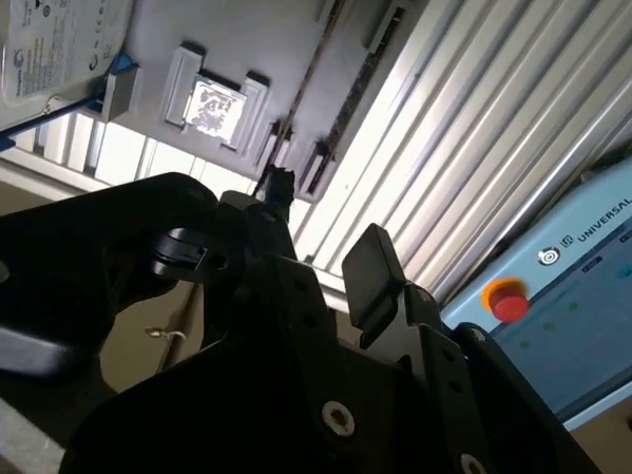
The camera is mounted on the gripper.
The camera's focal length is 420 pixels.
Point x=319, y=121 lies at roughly 31 centimeters from the camera.
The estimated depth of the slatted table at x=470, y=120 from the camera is 32 centimeters.
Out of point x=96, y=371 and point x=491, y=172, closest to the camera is point x=96, y=371.
